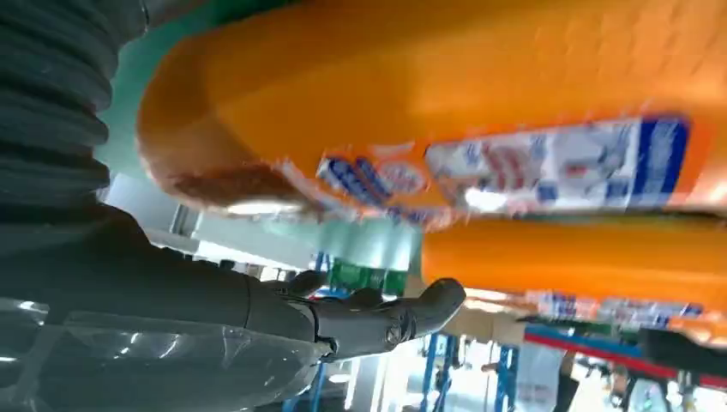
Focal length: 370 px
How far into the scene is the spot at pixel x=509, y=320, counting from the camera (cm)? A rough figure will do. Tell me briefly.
77 cm.
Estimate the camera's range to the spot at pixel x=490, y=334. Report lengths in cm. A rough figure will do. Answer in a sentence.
I'd estimate 73 cm.
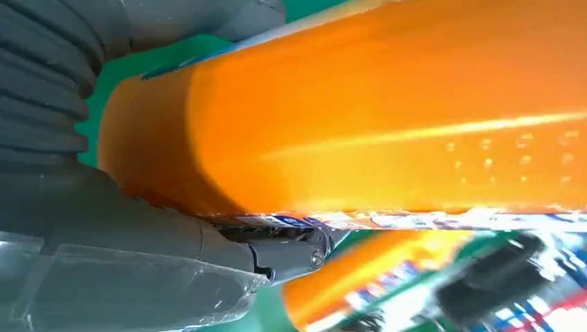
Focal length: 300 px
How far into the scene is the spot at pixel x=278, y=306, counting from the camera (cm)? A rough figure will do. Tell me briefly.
50 cm.
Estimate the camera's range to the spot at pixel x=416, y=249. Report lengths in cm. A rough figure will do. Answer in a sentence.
I'd estimate 37 cm.
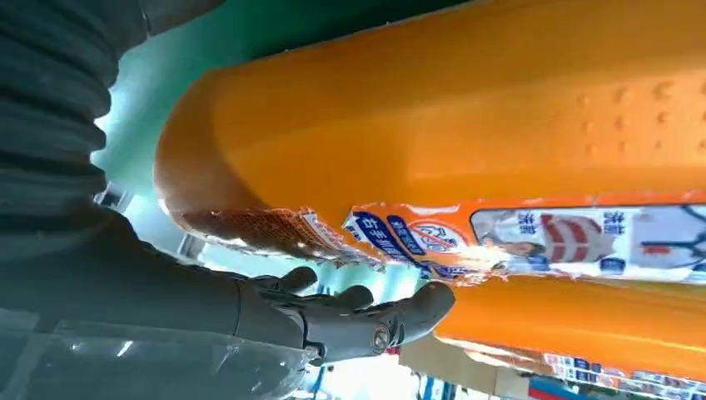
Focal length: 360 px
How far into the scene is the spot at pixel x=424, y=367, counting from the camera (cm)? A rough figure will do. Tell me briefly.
76 cm.
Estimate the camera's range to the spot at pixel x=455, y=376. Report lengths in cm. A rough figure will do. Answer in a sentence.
I'd estimate 72 cm.
